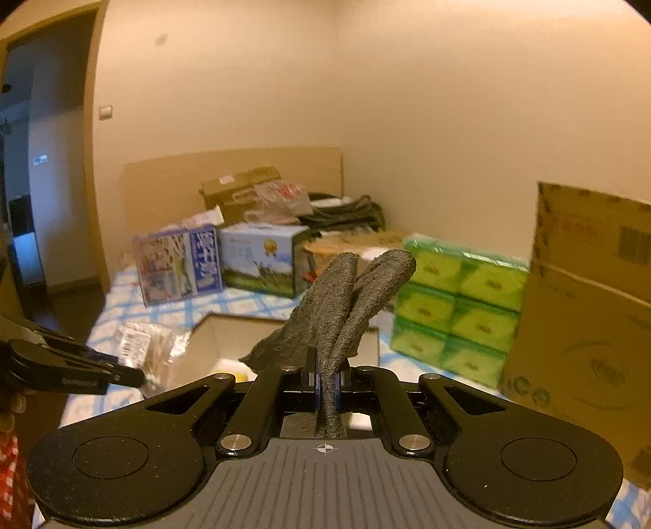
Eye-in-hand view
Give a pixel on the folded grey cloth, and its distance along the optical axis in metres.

(346,301), 0.12 meters

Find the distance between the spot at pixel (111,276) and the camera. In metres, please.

~1.50 meters

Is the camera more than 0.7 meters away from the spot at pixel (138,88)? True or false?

true

